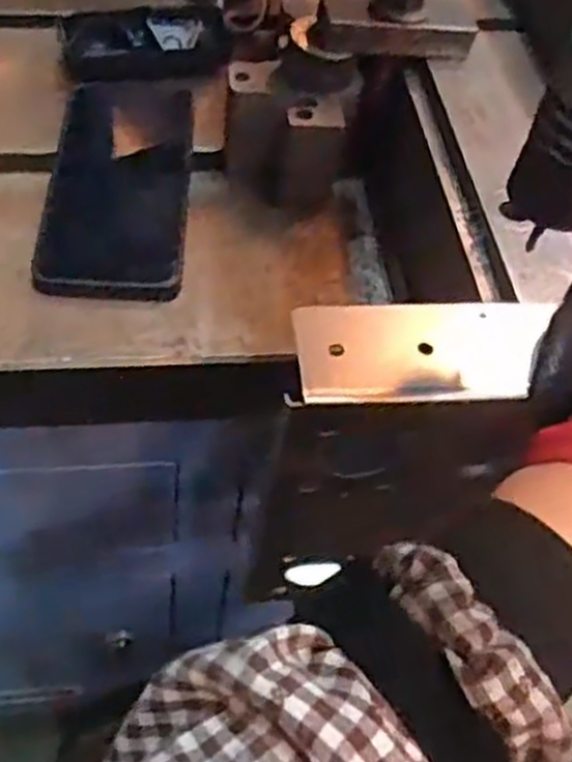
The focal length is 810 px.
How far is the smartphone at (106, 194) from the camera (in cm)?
46.8
